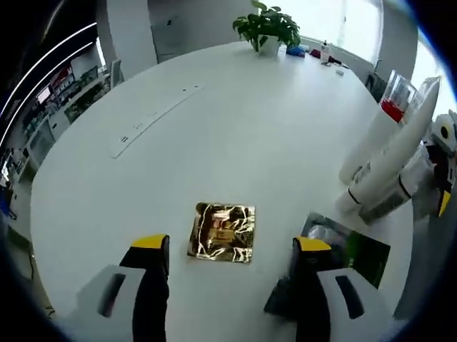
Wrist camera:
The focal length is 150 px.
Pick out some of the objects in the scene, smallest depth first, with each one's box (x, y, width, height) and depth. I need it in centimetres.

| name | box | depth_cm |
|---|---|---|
| gold foil packet | [187, 202, 68, 62] | 14.5 |
| blue object | [286, 46, 20, 12] | 68.3 |

